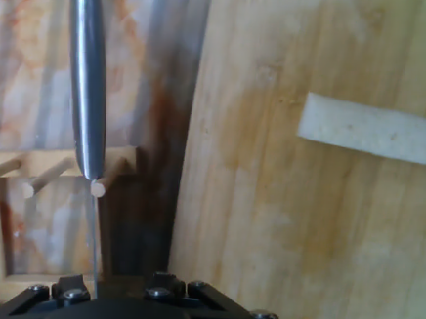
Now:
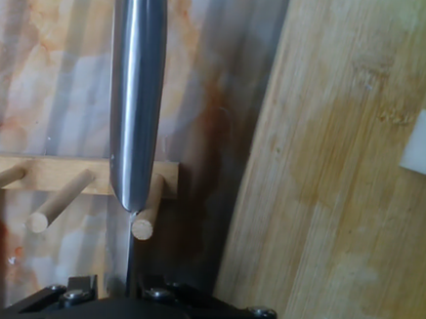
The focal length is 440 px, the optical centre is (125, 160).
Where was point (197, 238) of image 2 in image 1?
[157, 204]
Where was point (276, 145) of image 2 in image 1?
[205, 127]
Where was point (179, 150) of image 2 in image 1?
[137, 137]
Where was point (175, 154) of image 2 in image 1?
[134, 140]
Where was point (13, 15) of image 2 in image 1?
[2, 43]
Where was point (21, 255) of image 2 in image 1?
[23, 228]
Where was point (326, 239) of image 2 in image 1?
[249, 195]
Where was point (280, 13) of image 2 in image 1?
[202, 27]
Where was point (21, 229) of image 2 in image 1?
[21, 209]
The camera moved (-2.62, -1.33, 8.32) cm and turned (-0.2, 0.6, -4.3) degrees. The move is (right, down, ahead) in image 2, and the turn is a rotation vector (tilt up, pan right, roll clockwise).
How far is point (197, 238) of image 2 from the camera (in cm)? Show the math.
Same point in image 1: (157, 204)
Lens distortion: small
With the camera's turn undone = (157, 204) rotated by (0.2, -0.6, 4.3) degrees = (149, 205)
Parallax in x = 149 - 197 = -48 px
Pixels from centre = 149 - 125 = 24 px
Depth = (focal length * move right - pixels from centre * move ahead) / parallax = (440 * (-2.62) - 24 * 8.32) / (-48) = (-1152.8 - 199.68) / (-48) = -1352.48 / (-48) = 28.2 cm
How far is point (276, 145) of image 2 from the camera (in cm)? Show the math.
Same point in image 1: (205, 127)
Lens distortion: small
With the camera's turn undone = (205, 127) rotated by (0.2, -0.6, 4.3) degrees = (203, 131)
Parallax in x = 203 - 276 = -73 px
Pixels from centre = 203 - 125 = 78 px
Depth = (focal length * move right - pixels from centre * move ahead) / parallax = (440 * (-2.62) - 78 * 8.32) / (-73) = (-1152.8 - 648.96) / (-73) = -1801.76 / (-73) = 24.7 cm
